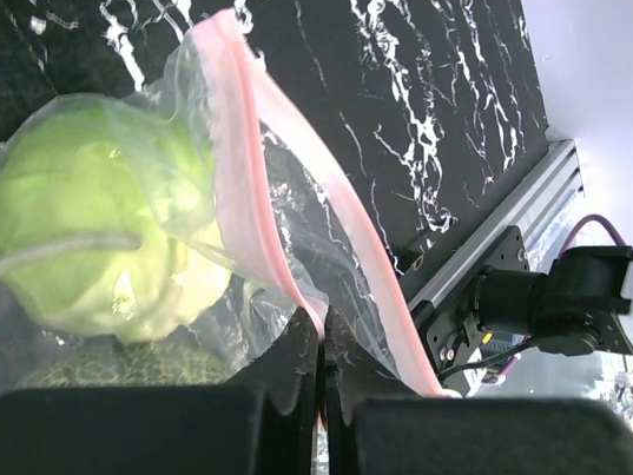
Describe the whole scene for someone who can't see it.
A black gripper is at the pink-edged opening of a clear plastic bag that has a round, pale green item in or under it. The bag lies on a black surface with white marble-like veins. On the right are a metal rail and a black mechanical part with cables.
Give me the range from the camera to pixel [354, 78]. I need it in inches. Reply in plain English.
That's 14.3 in.
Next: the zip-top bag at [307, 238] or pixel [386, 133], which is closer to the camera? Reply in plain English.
That would be the zip-top bag at [307, 238].
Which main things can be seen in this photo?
Clear bag, round green item, gripper, dark marbled surface, metal rail, black mechanical part
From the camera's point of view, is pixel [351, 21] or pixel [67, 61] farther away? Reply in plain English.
That's pixel [351, 21].
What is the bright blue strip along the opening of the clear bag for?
The strip along the bag's opening is pink, not blue, and it looks like a zip-style closure.
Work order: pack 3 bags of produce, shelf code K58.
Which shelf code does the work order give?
The work order gives shelf code K58.
